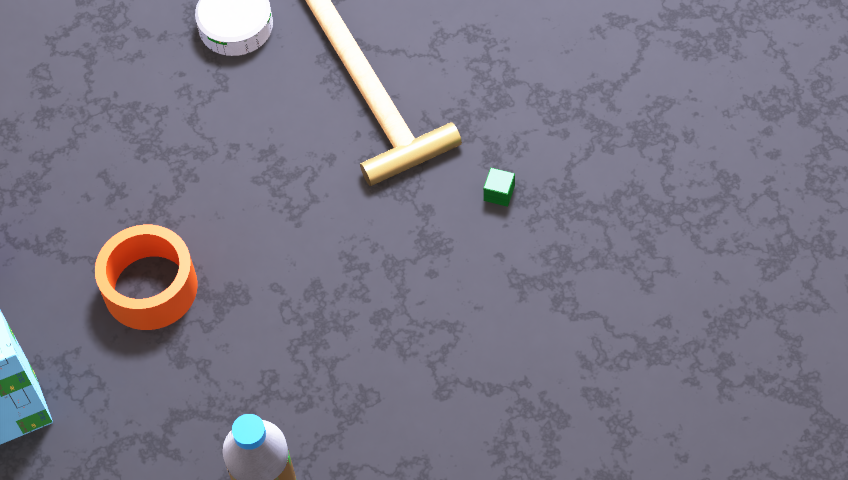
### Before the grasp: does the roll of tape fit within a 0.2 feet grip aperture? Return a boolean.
false

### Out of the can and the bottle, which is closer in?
bottle

